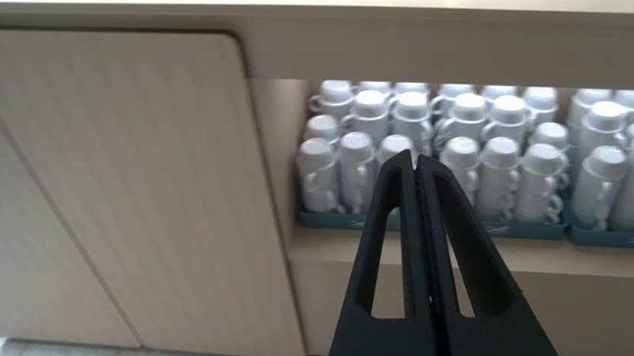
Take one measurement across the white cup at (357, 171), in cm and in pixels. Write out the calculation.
True size: about 15.5 cm
Endpoints: (354, 132), (361, 213)
Size in pixels = sqrt((361 - 354)^2 + (213 - 132)^2) = 81 px
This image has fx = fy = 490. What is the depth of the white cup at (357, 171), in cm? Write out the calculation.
Distance = focal length * true size / size in pixels = 490 * 15.5 / 81 = 93.8 cm
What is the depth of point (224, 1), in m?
0.600
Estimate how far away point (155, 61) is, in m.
0.650
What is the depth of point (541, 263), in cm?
92.0
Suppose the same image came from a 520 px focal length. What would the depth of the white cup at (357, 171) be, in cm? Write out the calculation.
Distance = focal length * true size / size in pixels = 520 * 15.5 / 81 = 99.5 cm
